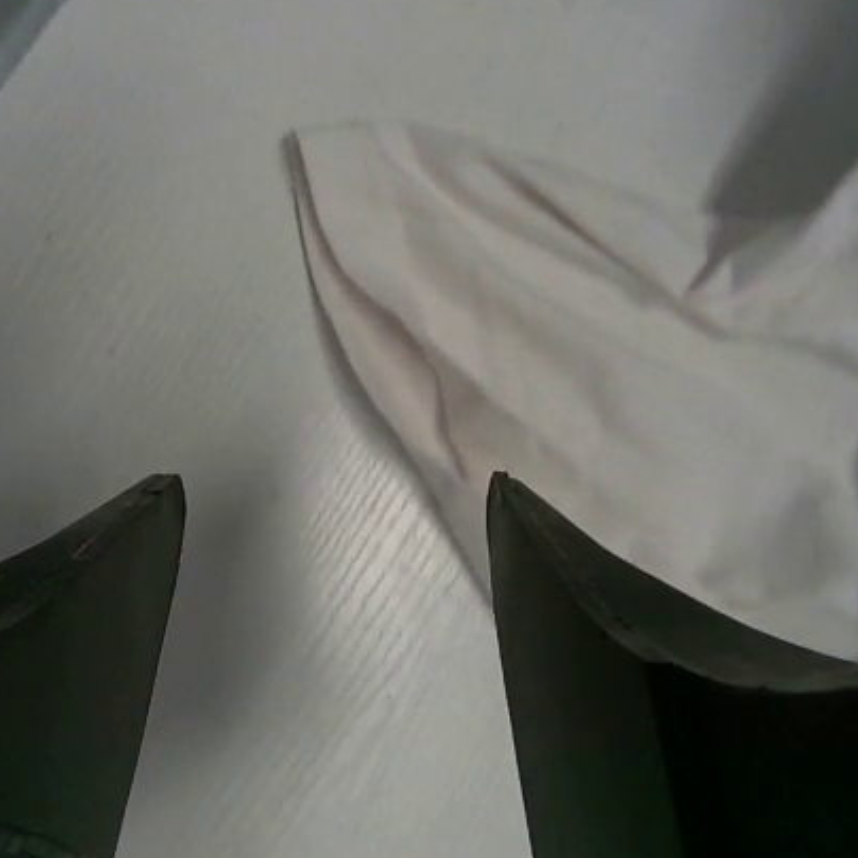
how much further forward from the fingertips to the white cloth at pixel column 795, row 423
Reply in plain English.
Still 10.0 cm.
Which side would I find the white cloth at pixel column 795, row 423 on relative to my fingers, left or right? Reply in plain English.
For the white cloth at pixel column 795, row 423, it's right.
